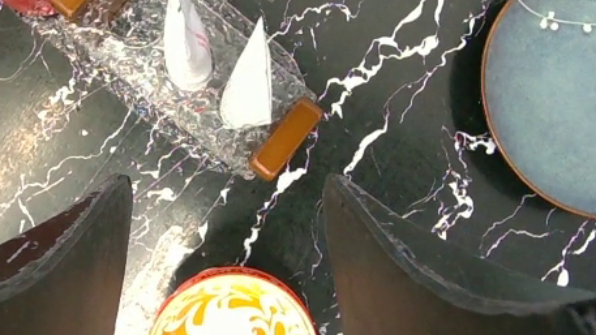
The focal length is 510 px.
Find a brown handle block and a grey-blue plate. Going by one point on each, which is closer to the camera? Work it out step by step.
Brown handle block: at (270, 159), depth: about 33.4 cm
Grey-blue plate: at (565, 59), depth: about 42.5 cm
Compare the depths: 33.4 < 42.5
Closer: brown handle block
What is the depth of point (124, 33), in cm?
34.8
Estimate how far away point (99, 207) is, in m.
0.114
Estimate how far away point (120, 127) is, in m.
0.415
